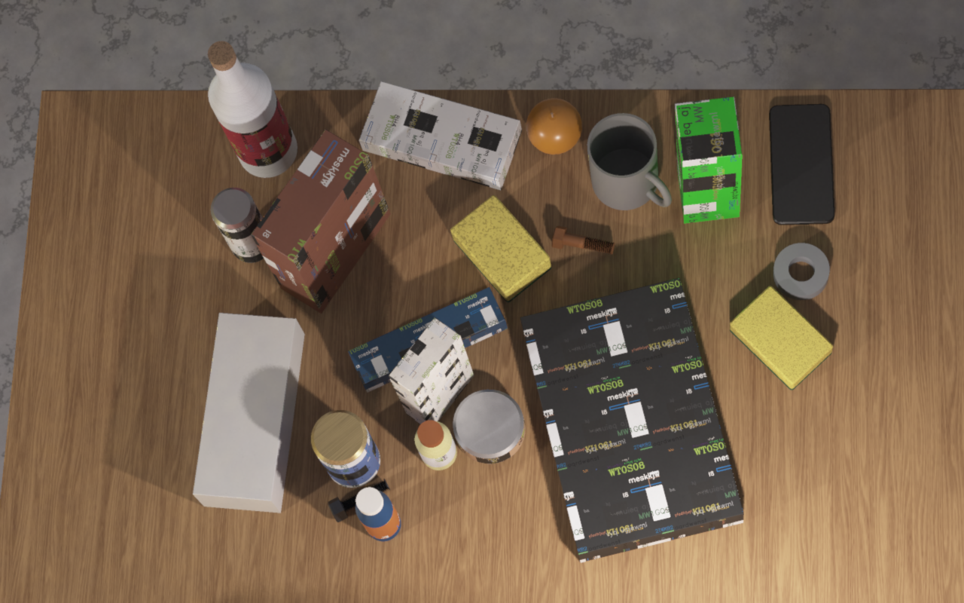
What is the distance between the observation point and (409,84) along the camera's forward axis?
12.918 feet

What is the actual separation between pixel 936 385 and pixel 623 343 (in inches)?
14.82

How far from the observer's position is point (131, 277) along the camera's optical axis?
2.90 meters

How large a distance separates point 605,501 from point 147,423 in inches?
22.60

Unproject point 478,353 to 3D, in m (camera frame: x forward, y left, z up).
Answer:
(2.823, 0.004, -0.063)

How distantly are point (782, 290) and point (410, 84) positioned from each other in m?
1.28

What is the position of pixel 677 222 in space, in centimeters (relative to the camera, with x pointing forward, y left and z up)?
(285.1, -24.0, 9.7)

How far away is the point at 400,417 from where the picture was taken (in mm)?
2807

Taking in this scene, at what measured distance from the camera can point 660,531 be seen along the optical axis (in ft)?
8.81

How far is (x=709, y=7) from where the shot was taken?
3.93 meters

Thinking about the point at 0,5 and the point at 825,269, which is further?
the point at 0,5

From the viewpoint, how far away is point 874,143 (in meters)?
2.86

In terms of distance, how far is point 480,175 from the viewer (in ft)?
9.37

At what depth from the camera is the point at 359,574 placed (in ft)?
9.03

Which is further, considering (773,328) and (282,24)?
(282,24)

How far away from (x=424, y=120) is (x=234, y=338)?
364 millimetres

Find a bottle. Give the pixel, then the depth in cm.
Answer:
[377, 514], 266.1 cm

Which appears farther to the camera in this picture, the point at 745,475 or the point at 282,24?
the point at 282,24

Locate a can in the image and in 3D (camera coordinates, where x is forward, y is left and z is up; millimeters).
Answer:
(237, 222), at (2760, 291, 94)
